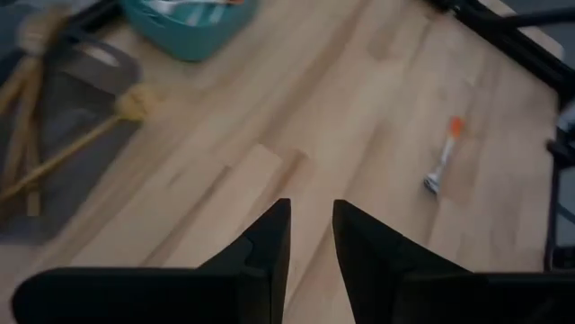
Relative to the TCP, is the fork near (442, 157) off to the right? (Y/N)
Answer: Y.
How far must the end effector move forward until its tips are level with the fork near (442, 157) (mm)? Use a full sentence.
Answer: Depth-wise, along the approach, the fork near (442, 157) lies in front of the fingers by 350 millimeters.
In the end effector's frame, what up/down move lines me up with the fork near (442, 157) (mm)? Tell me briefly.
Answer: Shift 94 millimeters down.
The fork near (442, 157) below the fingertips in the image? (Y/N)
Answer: N.
